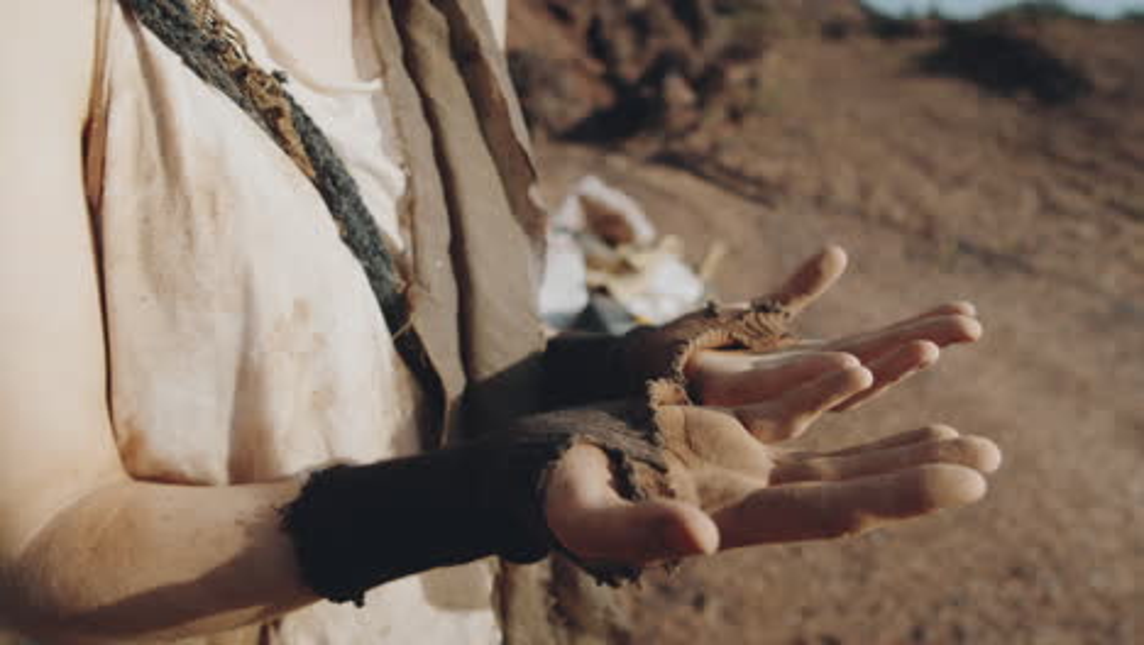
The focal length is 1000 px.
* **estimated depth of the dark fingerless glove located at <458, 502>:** 38.5 centimetres
